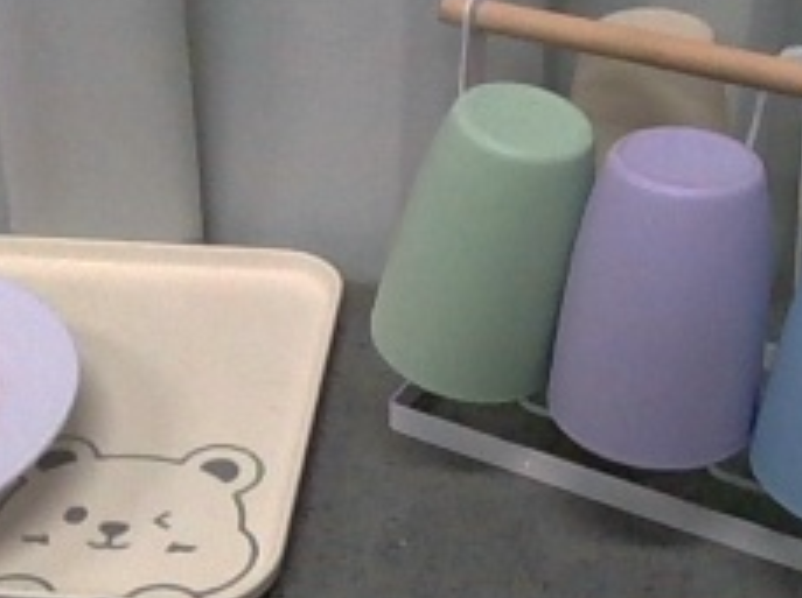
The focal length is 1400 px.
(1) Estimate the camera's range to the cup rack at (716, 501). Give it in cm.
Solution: ~53.9 centimeters
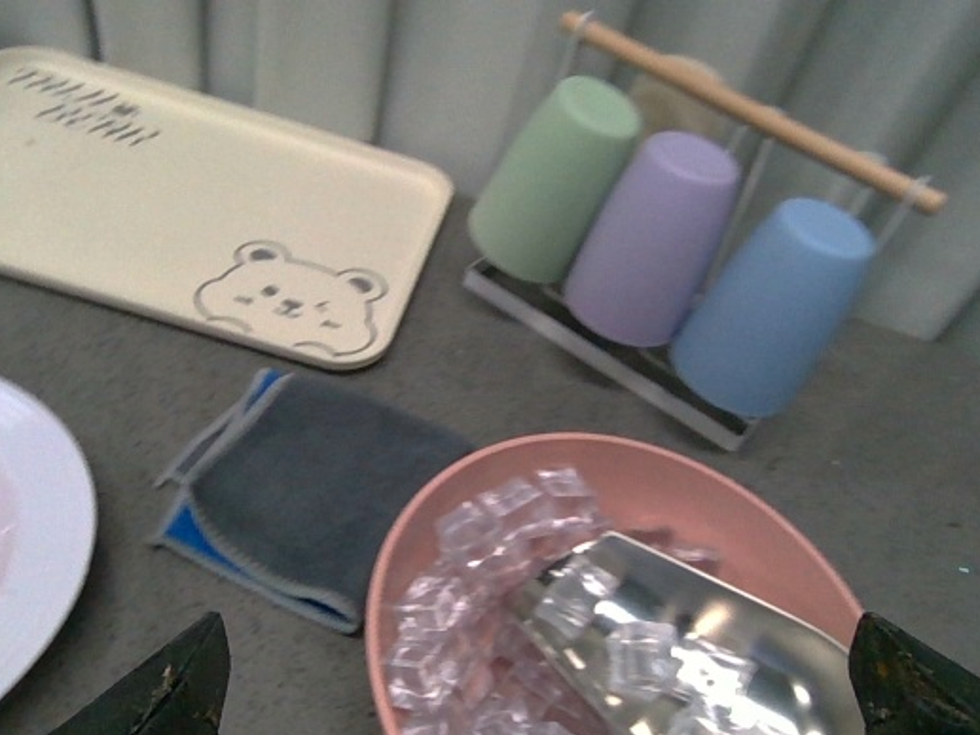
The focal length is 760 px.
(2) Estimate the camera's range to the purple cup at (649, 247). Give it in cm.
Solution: ~42.0 centimeters
